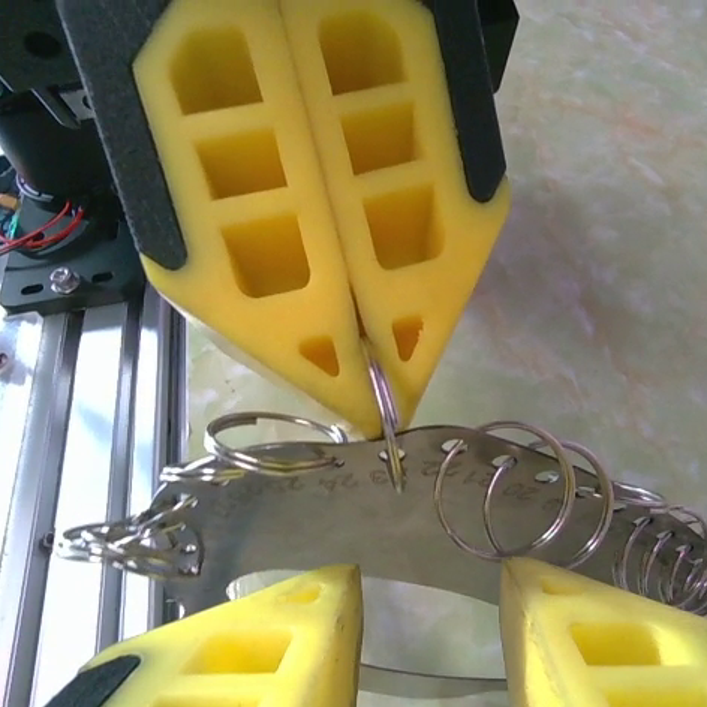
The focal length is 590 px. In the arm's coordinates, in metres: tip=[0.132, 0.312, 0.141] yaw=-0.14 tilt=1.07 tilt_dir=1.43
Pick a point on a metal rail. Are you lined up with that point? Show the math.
Metal rail: at (87, 420)
Going straight down, the gripper lands at: (436, 693)
Offset right in the picture ~ -0.154 m
Offset up in the picture ~ 0.112 m
Picture right, in the arm's axes = (cos(yaw), sin(yaw)) = (cos(-0.14), sin(-0.14)) = (0.990, -0.140)
Picture up, in the arm's axes = (-sin(yaw), cos(yaw)) = (0.140, 0.990)
Move = offset right * picture right + offset up * picture up = -0.154 * (0.990, -0.140) + 0.112 * (0.140, 0.990) = (-0.137, 0.132) m
Target = tip + move = (0.132, 0.312) + (-0.137, 0.132) = (-0.005, 0.444) m
Length of the move = sqrt((-0.137)**2 + 0.132**2) = 0.190 m
Lined up (within 0.02 m)? 0.190 >= 0.02, so no
